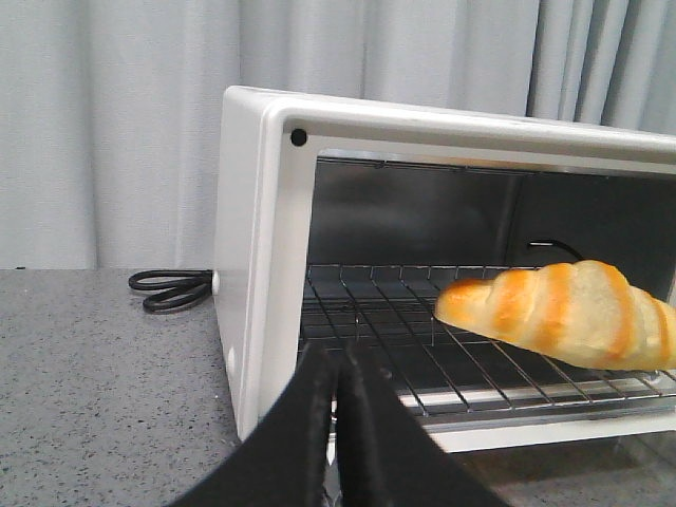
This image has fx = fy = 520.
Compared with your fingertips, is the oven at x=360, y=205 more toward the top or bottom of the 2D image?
Top
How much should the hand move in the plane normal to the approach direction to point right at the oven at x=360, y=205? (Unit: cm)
Right 2.7 cm; down 8.1 cm
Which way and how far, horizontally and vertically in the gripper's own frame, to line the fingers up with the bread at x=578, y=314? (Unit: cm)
Right 13.3 cm; down 7.0 cm
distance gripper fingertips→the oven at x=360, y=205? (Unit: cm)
39.7 cm
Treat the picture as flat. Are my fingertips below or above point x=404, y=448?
Above
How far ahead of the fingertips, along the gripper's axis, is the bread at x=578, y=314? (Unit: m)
0.153 m
